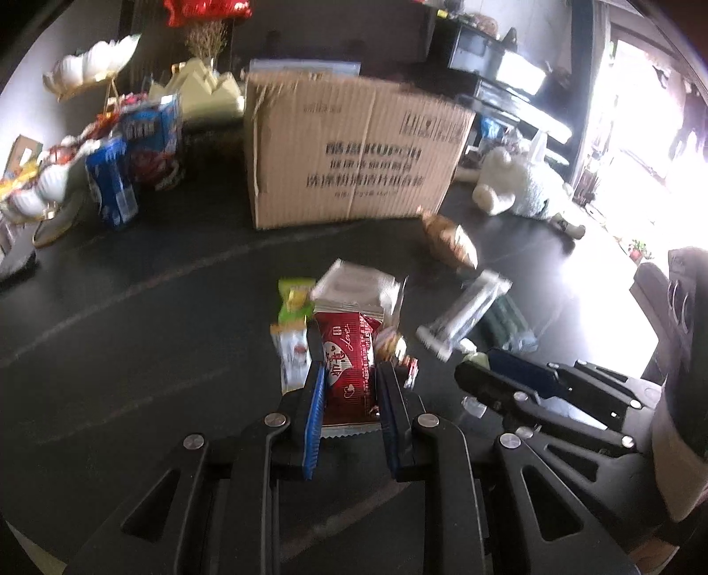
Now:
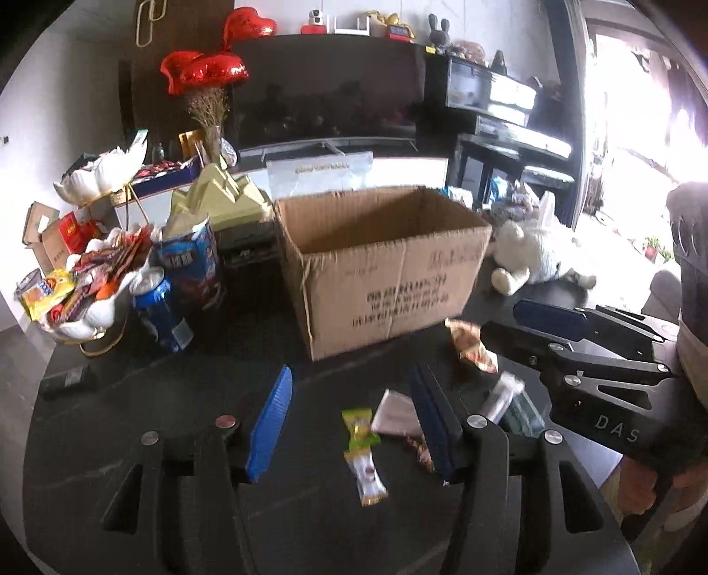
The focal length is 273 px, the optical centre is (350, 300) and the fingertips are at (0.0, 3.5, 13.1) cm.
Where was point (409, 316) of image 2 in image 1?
[376, 192]
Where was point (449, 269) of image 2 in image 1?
[424, 142]
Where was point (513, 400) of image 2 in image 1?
[496, 302]
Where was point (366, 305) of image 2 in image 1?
[324, 160]
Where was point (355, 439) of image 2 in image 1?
[288, 308]
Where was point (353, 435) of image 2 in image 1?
[286, 303]
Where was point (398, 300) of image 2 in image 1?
[362, 164]
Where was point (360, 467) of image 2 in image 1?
[289, 344]
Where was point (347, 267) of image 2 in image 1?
[306, 100]
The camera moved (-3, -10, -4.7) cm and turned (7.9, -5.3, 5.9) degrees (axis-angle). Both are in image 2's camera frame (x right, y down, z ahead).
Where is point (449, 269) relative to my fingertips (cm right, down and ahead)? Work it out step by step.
Same point in image 1: (424, 142)
Lens distortion: too large to triangulate
Estimated depth ≈ 29.9 cm
Right of the camera ≈ 11.4 cm
Down from the camera ≈ -3.7 cm
From the fingertips = (right, down, depth) − fingertips = (11.4, -3.7, 29.9) − (0.0, 3.5, 13.1) = (11.4, -7.2, 16.8) cm
Is that point where the fingertips would close? no
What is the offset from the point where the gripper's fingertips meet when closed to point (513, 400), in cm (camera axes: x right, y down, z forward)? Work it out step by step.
Same point in image 1: (496, 302)
Lens distortion: too large to triangulate
Estimated depth ≈ 26.2 cm
Right of the camera ≈ 19.1 cm
Down from the camera ≈ 11.7 cm
From the fingertips = (right, down, depth) − fingertips = (19.1, 11.7, 26.2) − (0.0, 3.5, 13.1) = (19.1, 8.2, 13.1) cm
Is that point where the fingertips would close? no
